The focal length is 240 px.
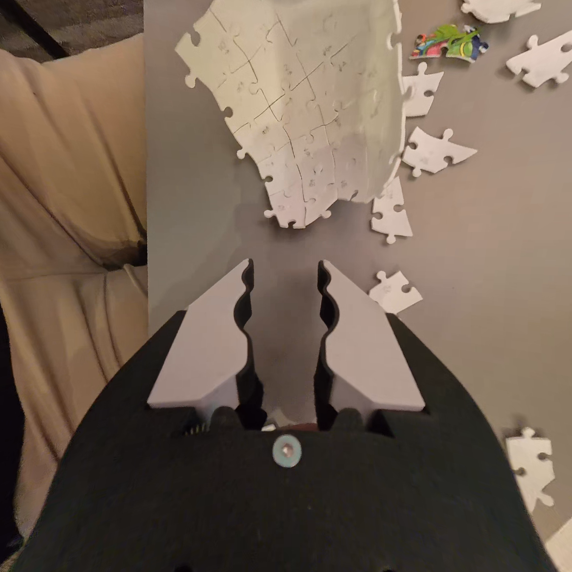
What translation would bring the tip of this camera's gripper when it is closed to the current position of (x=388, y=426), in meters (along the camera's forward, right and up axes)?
(-0.094, 0.024, -0.049)

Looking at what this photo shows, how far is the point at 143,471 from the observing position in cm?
4.6

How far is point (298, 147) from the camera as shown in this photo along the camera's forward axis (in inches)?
6.51

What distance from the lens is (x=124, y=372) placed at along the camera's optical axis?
6.9cm

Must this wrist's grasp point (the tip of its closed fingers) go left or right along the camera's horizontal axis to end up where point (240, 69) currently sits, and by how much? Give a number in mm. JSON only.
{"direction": "left", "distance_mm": 28}

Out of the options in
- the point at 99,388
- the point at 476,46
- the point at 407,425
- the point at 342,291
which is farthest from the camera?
the point at 99,388

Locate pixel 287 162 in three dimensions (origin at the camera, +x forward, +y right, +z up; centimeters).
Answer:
(16.8, 0.1, 8.6)

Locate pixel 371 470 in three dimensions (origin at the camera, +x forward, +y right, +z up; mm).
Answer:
(47, 17, -36)

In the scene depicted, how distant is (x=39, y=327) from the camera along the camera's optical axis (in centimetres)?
19.6

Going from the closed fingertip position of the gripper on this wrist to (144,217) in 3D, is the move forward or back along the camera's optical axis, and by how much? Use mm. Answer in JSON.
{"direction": "forward", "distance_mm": 124}

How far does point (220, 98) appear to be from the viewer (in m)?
0.151

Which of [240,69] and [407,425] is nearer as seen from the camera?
[407,425]

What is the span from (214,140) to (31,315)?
0.203 m

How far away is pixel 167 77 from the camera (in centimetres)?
18.2

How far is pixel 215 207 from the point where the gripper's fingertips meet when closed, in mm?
70

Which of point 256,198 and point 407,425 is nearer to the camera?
point 407,425

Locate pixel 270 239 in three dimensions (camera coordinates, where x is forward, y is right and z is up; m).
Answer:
(0.169, -0.011, 0.033)

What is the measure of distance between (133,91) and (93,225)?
13.9 cm

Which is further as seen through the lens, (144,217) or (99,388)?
(144,217)

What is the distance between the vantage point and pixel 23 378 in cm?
18.5

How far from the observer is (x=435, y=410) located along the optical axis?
6.1 centimetres

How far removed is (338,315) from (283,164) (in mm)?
126

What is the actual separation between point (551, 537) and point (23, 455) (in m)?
0.366

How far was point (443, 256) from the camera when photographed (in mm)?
156

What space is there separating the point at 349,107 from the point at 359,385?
0.157 meters

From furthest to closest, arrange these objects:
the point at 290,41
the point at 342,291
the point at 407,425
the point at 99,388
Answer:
the point at 99,388
the point at 290,41
the point at 342,291
the point at 407,425

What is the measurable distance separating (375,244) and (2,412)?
11.35 inches
